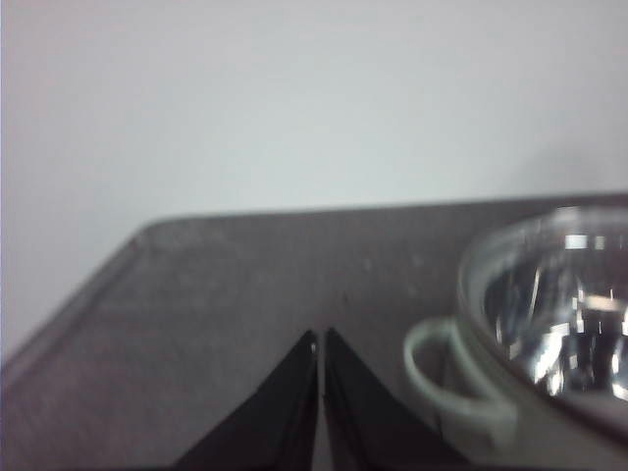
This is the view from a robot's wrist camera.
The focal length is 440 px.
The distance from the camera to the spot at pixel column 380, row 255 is 0.624 meters.
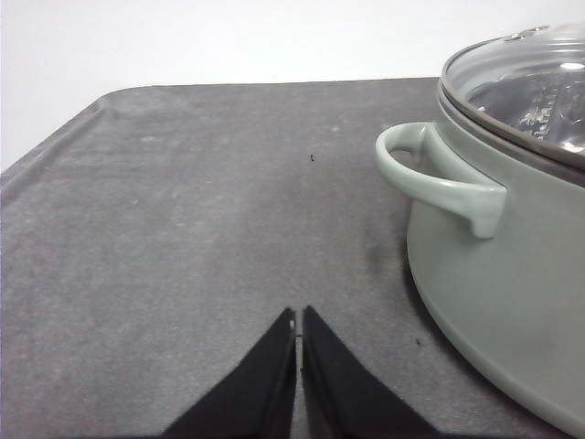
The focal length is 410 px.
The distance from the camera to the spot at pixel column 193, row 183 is 0.437 meters.
